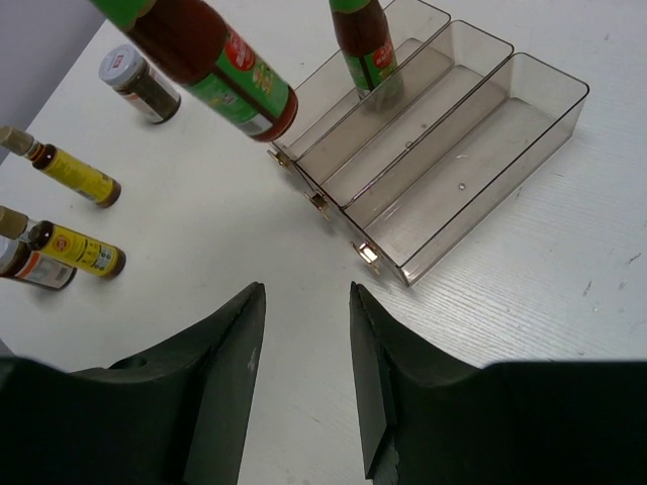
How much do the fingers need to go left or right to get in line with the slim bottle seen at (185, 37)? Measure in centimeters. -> Taken left-right from the claw, the slim bottle seen at (185, 37) is located 8.0cm left.
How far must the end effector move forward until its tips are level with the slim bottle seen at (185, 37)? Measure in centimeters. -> Moving straight along its axis, the tool tip reaches the level of the slim bottle seen at (185, 37) after 17.1cm.
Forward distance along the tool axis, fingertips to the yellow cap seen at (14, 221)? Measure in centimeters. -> Counting only the direction the gripper points, the yellow cap seen at (14, 221) is ahead of the jaw tips by 19.3cm.
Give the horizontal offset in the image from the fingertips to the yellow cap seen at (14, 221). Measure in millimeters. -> To line the gripper up with the yellow cap seen at (14, 221), it needs to move 314mm left.
